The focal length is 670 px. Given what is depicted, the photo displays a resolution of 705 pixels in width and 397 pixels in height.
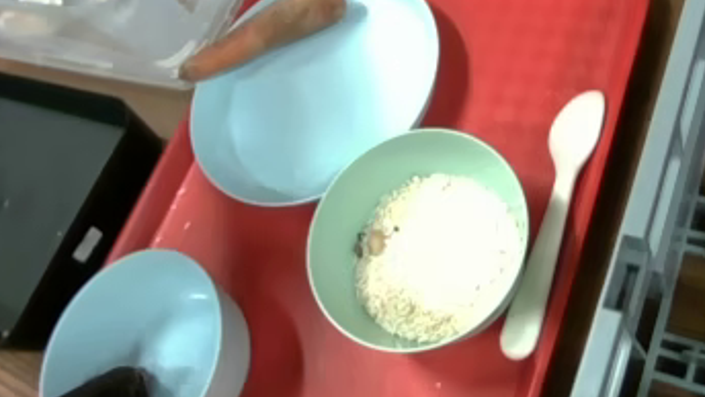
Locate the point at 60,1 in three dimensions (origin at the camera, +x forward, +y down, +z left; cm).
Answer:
(63.0, -17.7, 25.4)

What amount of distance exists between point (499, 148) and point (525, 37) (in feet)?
0.258

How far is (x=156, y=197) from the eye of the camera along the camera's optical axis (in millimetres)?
482

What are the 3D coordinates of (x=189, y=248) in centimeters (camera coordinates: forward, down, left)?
(46.1, 3.2, 10.3)

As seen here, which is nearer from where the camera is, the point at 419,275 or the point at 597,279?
the point at 597,279

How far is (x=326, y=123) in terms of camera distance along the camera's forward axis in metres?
0.447

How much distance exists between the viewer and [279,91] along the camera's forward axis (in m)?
0.478

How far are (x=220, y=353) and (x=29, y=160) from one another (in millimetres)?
300

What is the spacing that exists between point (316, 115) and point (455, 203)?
133mm

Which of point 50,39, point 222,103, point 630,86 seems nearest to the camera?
point 630,86

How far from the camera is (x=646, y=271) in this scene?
249mm

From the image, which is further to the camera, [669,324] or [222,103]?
[222,103]

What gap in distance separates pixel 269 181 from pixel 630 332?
26.9 cm

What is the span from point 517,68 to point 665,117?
0.536 feet

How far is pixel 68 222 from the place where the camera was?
1.711 ft

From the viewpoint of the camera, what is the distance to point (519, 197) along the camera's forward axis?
33.8 centimetres

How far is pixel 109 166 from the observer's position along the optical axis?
0.482m

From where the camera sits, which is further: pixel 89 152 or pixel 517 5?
pixel 89 152

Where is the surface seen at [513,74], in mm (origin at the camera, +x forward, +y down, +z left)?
(398, -77, -100)

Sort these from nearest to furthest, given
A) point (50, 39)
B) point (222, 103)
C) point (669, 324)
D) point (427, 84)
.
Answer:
point (669, 324)
point (427, 84)
point (222, 103)
point (50, 39)

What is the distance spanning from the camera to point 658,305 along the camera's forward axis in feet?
0.996

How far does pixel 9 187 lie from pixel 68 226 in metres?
0.132

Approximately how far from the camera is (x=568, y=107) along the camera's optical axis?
36.7 centimetres
